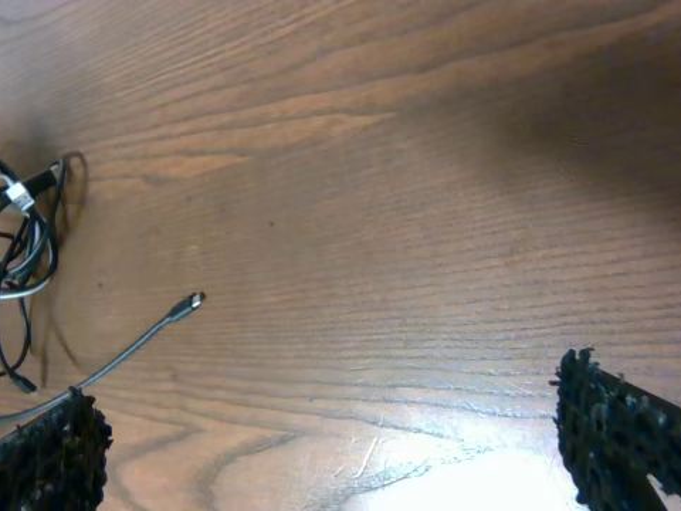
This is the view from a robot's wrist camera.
**How far does the camera sit from the spot at column 126, row 60? Tell me briefly.**
Roughly 37.5 cm from the viewpoint.

**How far does the camera sit from the spot at column 610, row 437? Tell me briefly.**
Roughly 8.0 cm from the viewpoint.

**How far does the camera sit from the spot at column 264, row 39? Tell me briefly.**
Roughly 31.2 cm from the viewpoint.

**How far does the camera sit from the spot at column 53, row 183? Tell me briefly.**
Roughly 40.2 cm from the viewpoint.

**How far does the camera sit from the spot at column 582, row 50? Tell me briefly.**
Roughly 22.8 cm from the viewpoint.

